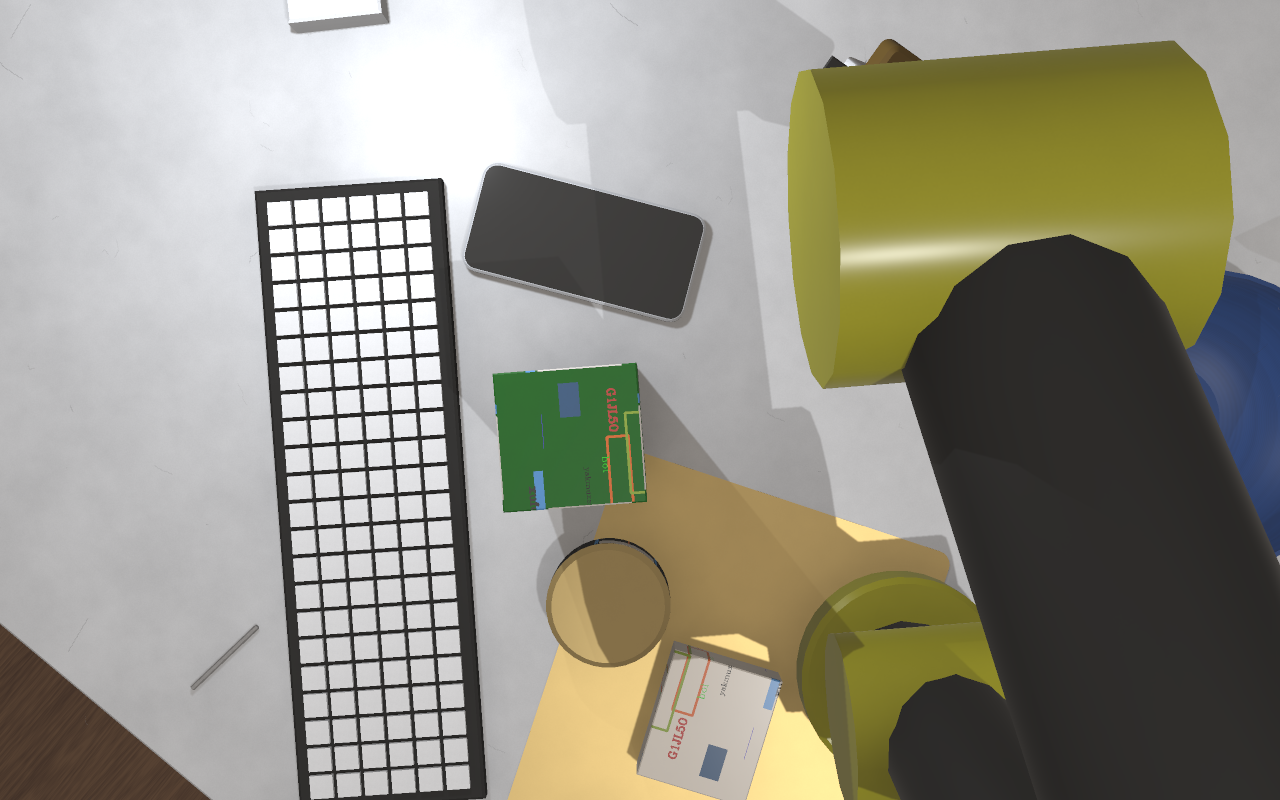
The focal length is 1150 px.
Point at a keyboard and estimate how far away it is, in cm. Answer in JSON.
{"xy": [371, 491], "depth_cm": 79.8}
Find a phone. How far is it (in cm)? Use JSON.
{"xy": [584, 242], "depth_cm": 80.4}
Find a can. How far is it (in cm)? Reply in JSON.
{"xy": [608, 603], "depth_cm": 78.0}
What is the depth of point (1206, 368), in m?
0.81
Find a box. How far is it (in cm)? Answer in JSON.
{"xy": [708, 723], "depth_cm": 78.8}
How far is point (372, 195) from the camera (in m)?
0.80
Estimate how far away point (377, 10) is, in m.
0.78
